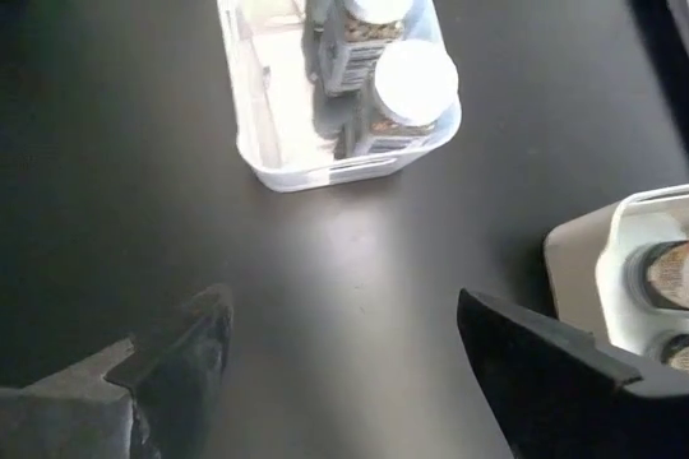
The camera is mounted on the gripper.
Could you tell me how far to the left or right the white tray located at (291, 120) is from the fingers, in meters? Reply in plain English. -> Centering the tool tip on the white tray located at (291, 120) calls for a sideways translation of 0.023 m to the left.
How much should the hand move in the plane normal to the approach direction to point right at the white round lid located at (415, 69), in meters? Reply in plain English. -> To center the white round lid located at (415, 69) on the tool axis, the gripper moves 0.048 m to the right and 0.061 m up.
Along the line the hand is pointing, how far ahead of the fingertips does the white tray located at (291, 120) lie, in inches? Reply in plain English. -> Along where the gripper points, the separation between its tips and the white tray located at (291, 120) is 9.7 in.
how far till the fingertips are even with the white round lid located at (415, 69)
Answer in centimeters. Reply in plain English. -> The gripper's remaining advance to be level with the white round lid located at (415, 69) is 14.4 cm.
